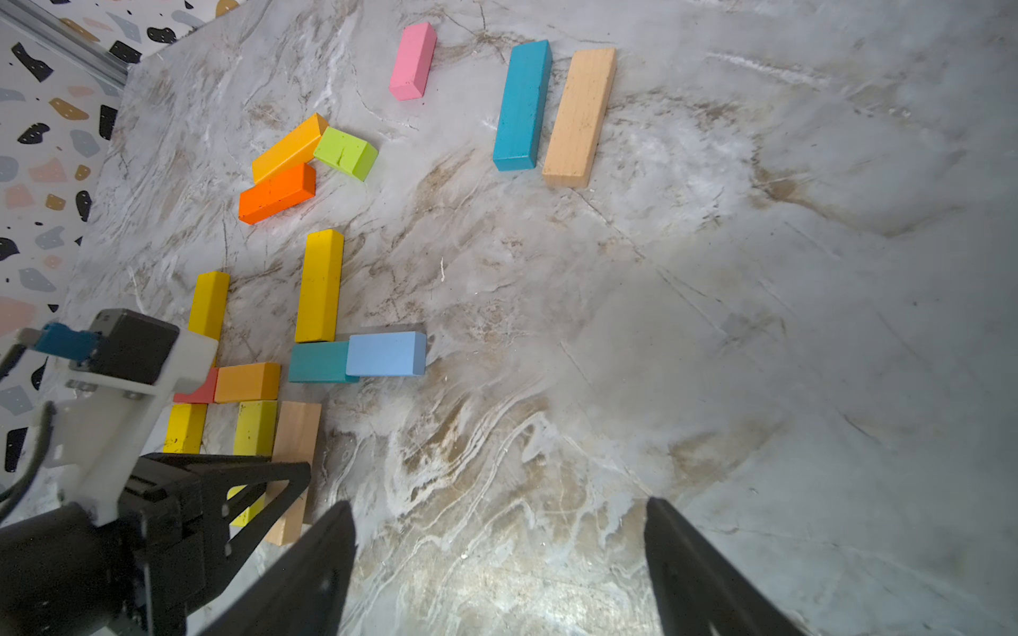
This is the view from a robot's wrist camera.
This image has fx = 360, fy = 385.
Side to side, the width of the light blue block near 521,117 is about 3 centimetres.
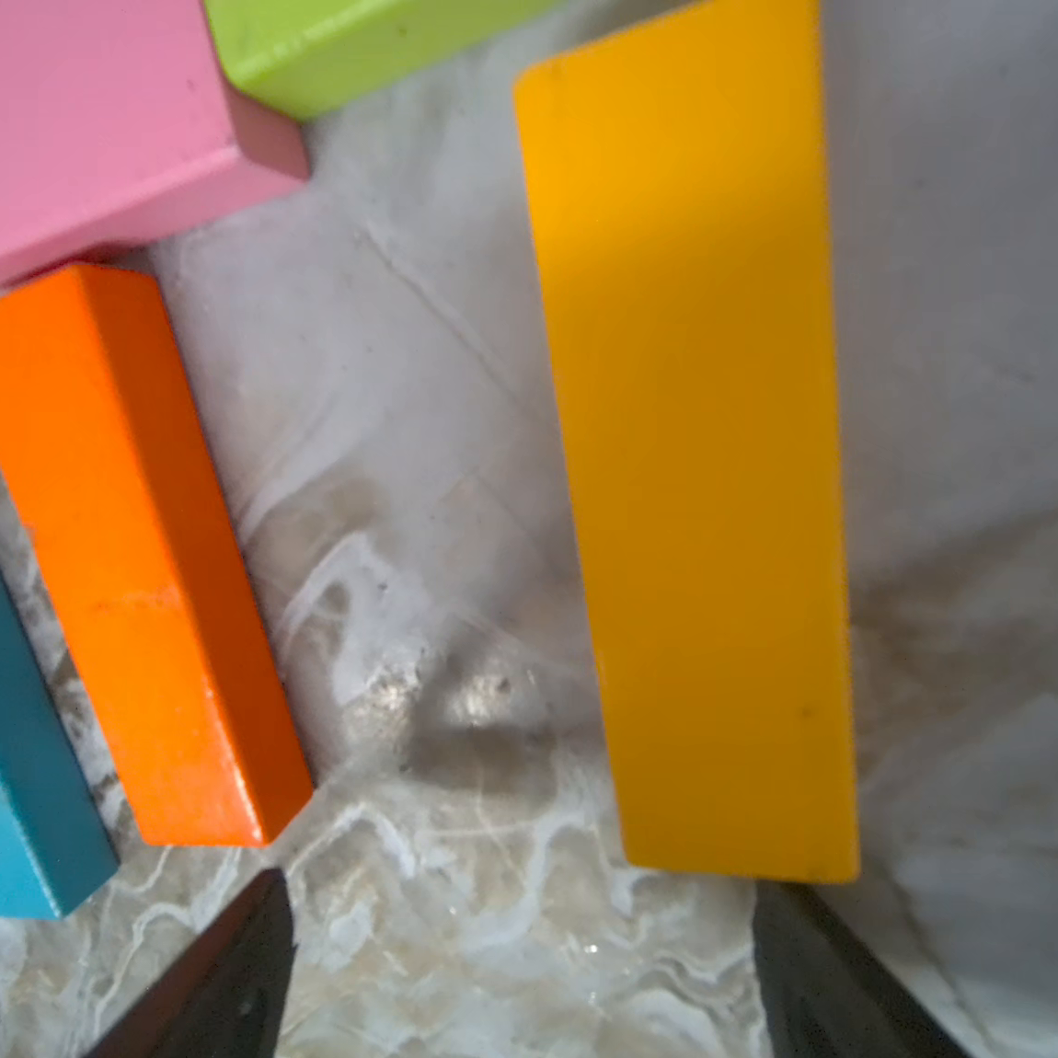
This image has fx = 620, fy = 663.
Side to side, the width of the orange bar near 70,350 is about 3 centimetres.
